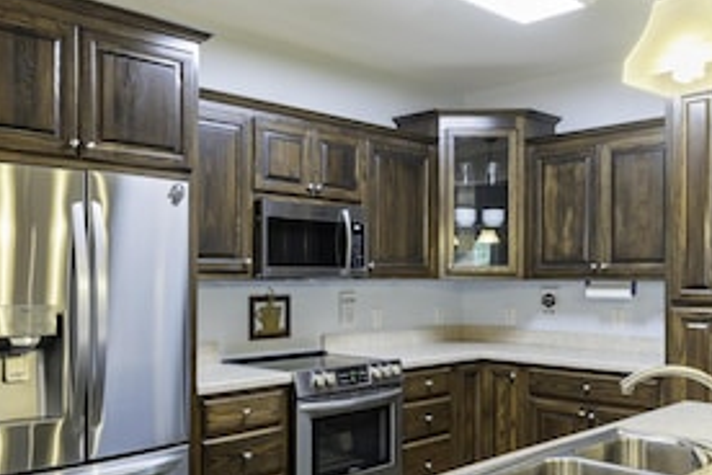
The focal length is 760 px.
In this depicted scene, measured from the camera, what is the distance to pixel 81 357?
2.71 meters

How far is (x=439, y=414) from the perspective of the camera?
4.34 metres

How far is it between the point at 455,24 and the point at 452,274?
62.1 inches

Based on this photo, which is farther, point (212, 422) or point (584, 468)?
point (212, 422)

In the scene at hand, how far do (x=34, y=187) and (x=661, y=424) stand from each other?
2.23m

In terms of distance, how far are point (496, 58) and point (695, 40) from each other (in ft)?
10.8

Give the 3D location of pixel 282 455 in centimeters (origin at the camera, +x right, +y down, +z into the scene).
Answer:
(-35, 103, 354)

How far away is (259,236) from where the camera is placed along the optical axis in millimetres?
3886

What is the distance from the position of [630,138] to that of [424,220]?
131cm

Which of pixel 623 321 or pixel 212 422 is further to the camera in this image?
pixel 623 321

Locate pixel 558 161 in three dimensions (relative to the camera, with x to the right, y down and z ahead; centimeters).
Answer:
(122, -45, 459)

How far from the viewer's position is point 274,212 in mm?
3943

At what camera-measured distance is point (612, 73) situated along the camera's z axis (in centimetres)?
475

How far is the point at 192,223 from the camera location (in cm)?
311

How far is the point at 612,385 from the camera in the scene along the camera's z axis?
3.96 metres

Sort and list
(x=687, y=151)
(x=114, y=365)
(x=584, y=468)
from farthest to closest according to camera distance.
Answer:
(x=687, y=151) → (x=114, y=365) → (x=584, y=468)

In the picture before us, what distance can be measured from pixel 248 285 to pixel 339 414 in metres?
0.95

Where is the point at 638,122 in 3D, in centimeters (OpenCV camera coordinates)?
(156, -63, 421)

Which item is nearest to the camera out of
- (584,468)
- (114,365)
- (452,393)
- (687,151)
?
(584,468)

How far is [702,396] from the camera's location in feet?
12.0

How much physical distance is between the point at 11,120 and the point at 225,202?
1.28 m

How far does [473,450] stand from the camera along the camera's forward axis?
14.6 ft

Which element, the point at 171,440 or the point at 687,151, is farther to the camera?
the point at 687,151
